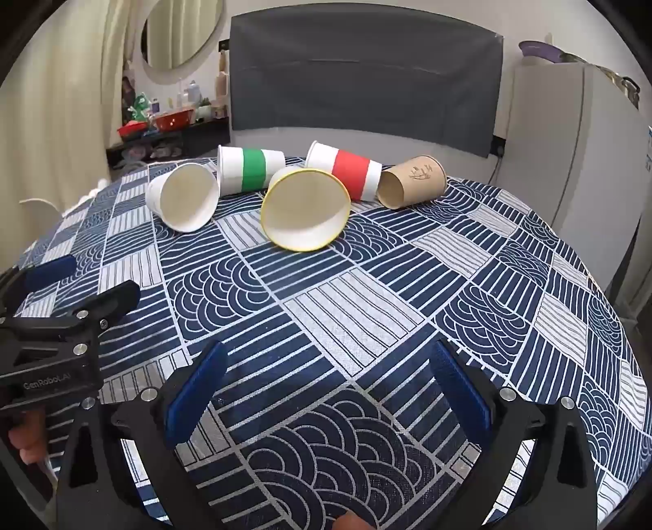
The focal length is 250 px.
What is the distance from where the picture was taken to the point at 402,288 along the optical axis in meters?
0.189

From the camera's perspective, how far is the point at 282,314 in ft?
0.542

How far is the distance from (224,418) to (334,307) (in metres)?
0.102

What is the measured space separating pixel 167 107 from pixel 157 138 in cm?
32.2

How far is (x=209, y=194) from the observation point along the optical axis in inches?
9.98

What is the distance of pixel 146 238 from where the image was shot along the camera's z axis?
9.17 inches

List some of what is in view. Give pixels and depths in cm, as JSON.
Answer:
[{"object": "red-banded cup", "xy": [346, 169], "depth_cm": 27.7}, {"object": "yellow-rimmed white cup", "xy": [306, 210], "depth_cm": 21.4}, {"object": "brown cup", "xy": [412, 182], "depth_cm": 27.4}, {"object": "green-banded cup", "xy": [250, 169], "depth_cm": 29.1}]

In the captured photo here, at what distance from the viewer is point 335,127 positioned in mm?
901

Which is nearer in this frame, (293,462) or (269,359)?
(293,462)

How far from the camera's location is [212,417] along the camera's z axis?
0.344 feet

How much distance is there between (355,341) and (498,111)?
111.5cm

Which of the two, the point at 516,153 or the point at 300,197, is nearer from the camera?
the point at 300,197

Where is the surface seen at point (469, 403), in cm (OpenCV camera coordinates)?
(5.0, 4.5, 6.7)

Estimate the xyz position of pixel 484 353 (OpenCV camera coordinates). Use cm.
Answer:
(11.0, 5.6, 14.0)

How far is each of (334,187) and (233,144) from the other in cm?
108.0

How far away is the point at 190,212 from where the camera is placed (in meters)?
0.246

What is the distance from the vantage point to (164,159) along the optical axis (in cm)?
83.5

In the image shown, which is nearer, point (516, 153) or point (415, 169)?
point (415, 169)
